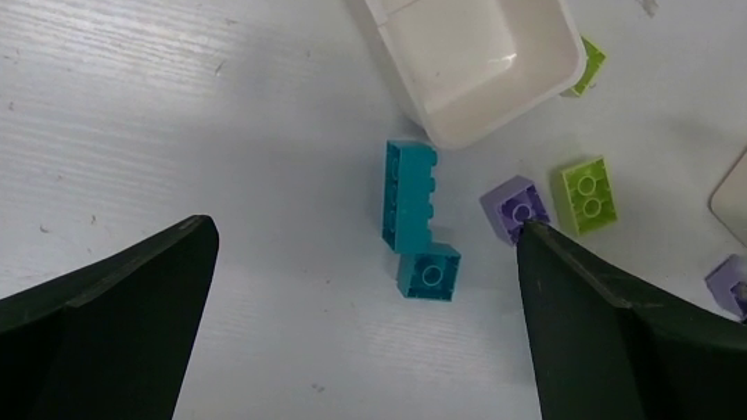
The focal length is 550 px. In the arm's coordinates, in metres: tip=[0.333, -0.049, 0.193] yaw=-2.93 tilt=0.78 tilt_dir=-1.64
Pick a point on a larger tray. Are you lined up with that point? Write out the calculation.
Larger tray: at (489, 101)
Where the gripper would land if lowered straight down: (291, 156)
Offset right in the picture ≈ 0.121 m
Offset up in the picture ≈ 0.032 m
Picture right, in the arm's axes = (cos(yaw), sin(yaw)) = (cos(-2.93), sin(-2.93)) = (-0.978, -0.210)
Picture up, in the arm's axes = (-sin(yaw), cos(yaw)) = (0.210, -0.978)
Move = offset right * picture right + offset up * picture up = 0.121 * (-0.978, -0.210) + 0.032 * (0.210, -0.978) = (-0.112, -0.057) m
Target = tip + move = (0.333, -0.049) + (-0.112, -0.057) = (0.221, -0.106) m
Length of the move = sqrt((-0.112)^2 + (-0.057)^2) = 0.126 m
Lined up (within 0.02 m)? 0.126 >= 0.02, so no
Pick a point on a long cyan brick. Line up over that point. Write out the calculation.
Long cyan brick: at (408, 193)
Where the gripper would land if lowered straight down: (291, 156)
Offset right in the picture ≈ 0.063 m
Offset up in the picture ≈ -0.020 m
Picture right, in the arm's axes = (cos(yaw), sin(yaw)) = (cos(-2.93), sin(-2.93)) = (-0.978, -0.210)
Picture up, in the arm's axes = (-sin(yaw), cos(yaw)) = (0.210, -0.978)
Move = offset right * picture right + offset up * picture up = 0.063 * (-0.978, -0.210) + (-0.020) * (0.210, -0.978) = (-0.066, 0.006) m
Target = tip + move = (0.333, -0.049) + (-0.066, 0.006) = (0.267, -0.043) m
Length of the move = sqrt((-0.066)^2 + 0.006^2) = 0.066 m
Already lined up (within 0.02 m)? 0.066 >= 0.02, so no
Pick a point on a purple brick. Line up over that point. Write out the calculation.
Purple brick: at (731, 283)
Where the gripper would land if lowered straight down: (291, 156)
Offset right in the picture ≈ 0.318 m
Offset up in the picture ≈ -0.099 m
Picture right, in the arm's axes = (cos(yaw), sin(yaw)) = (cos(-2.93), sin(-2.93)) = (-0.978, -0.210)
Picture up, in the arm's axes = (-sin(yaw), cos(yaw)) = (0.210, -0.978)
Move = offset right * picture right + offset up * picture up = 0.318 * (-0.978, -0.210) + (-0.099) * (0.210, -0.978) = (-0.332, 0.030) m
Target = tip + move = (0.333, -0.049) + (-0.332, 0.030) = (0.001, -0.019) m
Length of the move = sqrt((-0.332)^2 + 0.030^2) = 0.333 m
Already lined up (within 0.02 m)? 0.333 >= 0.02, so no
